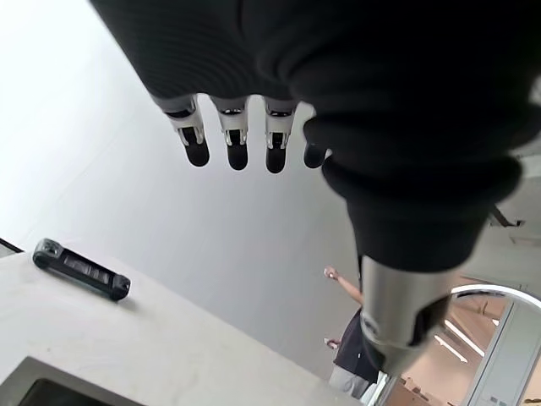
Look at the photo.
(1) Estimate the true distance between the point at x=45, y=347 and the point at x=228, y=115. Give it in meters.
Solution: Approx. 0.264 m.
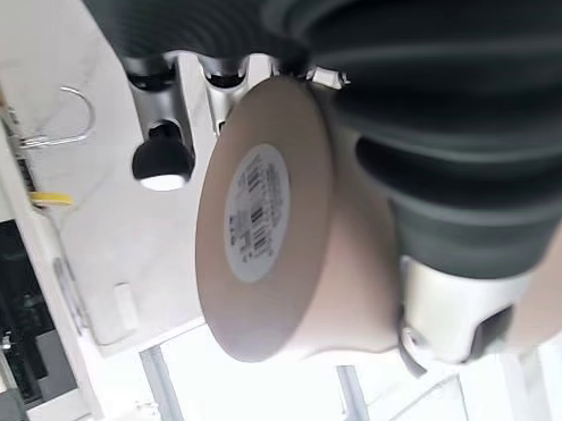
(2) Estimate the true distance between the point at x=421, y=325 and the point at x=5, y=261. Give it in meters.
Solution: Approx. 1.125 m.
